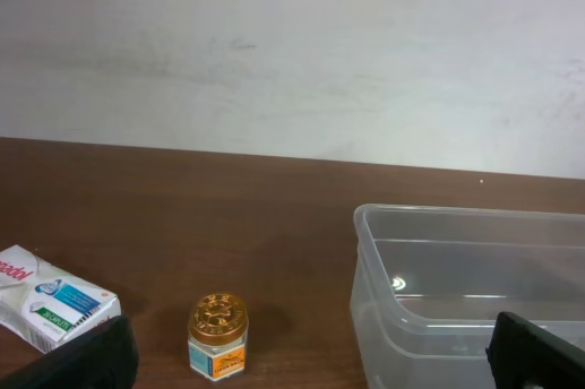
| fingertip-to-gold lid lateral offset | Left: 2.6 in |
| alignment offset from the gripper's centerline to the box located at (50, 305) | Left: 7.4 in; down: 4.2 in |
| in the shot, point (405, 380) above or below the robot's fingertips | Below |
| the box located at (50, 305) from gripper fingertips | 9.9 in |
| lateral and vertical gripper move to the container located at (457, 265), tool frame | Right: 5.3 in; down: 5.2 in |
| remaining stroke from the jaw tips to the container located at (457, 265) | 8.6 in |
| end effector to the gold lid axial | 4.7 in |
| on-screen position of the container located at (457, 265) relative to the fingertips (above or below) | Above |
